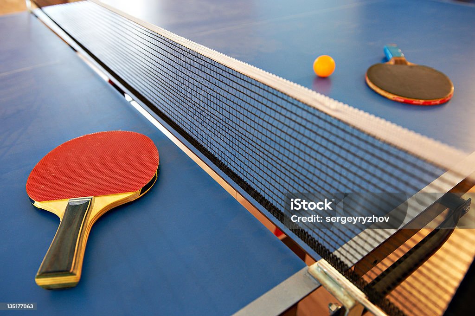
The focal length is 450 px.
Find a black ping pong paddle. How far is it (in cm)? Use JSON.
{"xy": [408, 80], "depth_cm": 77.4}
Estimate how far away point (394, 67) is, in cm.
81.9
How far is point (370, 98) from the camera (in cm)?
74.3
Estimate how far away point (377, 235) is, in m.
0.456
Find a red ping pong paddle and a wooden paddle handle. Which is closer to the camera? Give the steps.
Red ping pong paddle: pixel (87, 193), depth ≈ 49.3 cm
Wooden paddle handle: pixel (66, 248), depth ≈ 43.5 cm
Depths: 43.5 < 49.3
Closer to the camera: wooden paddle handle
